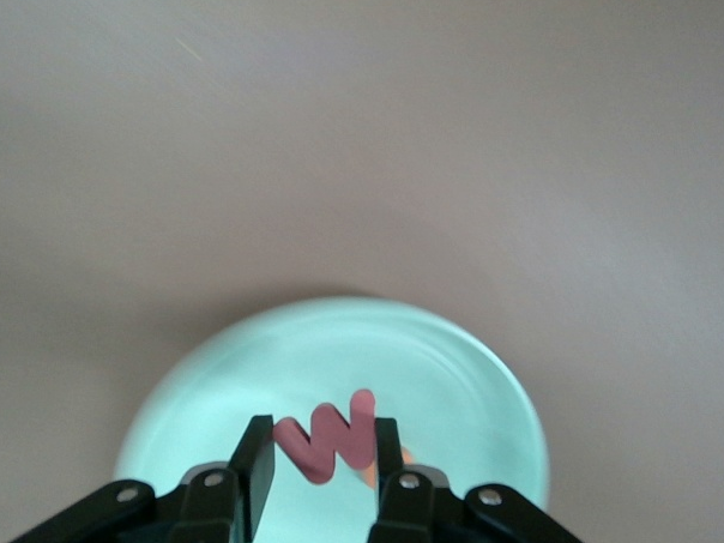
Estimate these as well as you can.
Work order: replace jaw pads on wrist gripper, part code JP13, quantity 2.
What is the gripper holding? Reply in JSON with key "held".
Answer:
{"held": "pink zigzag-shaped object"}
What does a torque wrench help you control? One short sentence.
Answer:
It helps you control how tightly a bolt or nut is turned.
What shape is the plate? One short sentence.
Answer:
The plate is round.
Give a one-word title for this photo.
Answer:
Grasp
At what distance from the camera does the green plate located at x=331, y=353 appear? Answer in centimeters. Tell me briefly.
Answer:
Estimated at 21.5 centimetres.
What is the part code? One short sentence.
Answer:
The part code is JP13.
